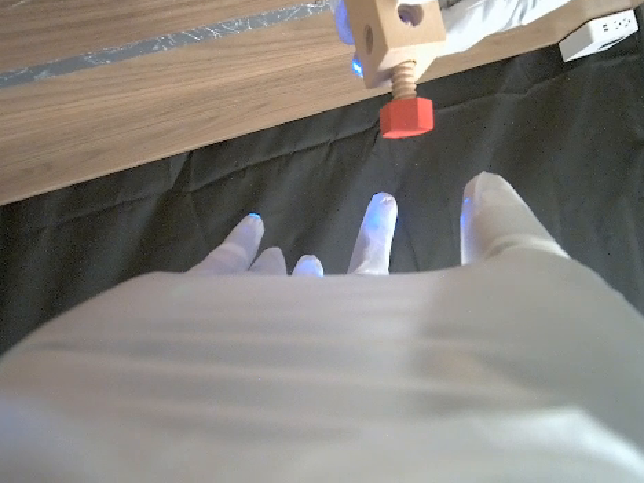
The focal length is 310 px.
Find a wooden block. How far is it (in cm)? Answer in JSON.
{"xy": [399, 33], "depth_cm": 13.2}
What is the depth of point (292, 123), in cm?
57.8
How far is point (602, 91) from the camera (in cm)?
77.6
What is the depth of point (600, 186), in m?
0.771
